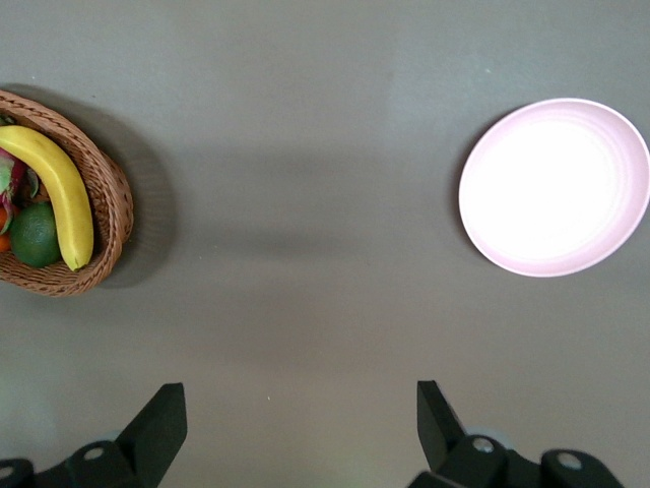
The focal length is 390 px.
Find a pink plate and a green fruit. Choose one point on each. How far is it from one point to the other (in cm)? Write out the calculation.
Pink plate: pixel (554, 193), depth ~ 44.6 cm
Green fruit: pixel (35, 244), depth ~ 49.4 cm
Difference in the image plane ~ 63.3 cm
Depth difference = 49.4 - 44.6 = 4.8 cm
Straight-line distance = sqrt(difference in the image plane**2 + depth difference**2) = sqrt(63.3**2 + 4.8**2) = 63.5 cm
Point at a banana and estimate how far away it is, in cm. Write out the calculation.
Location: (27, 144)
Opposite edges: (21, 126), (91, 252)
Size in the image = sqrt((91 - 21)**2 + (252 - 126)**2) = 144 px
Real size ~ 16.7 cm
Depth = focal length * real size / size in the image = 390 * 16.7 / 144 = 45.2 cm
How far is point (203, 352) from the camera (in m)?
0.590
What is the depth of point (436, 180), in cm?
46.9
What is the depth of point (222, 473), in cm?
65.5
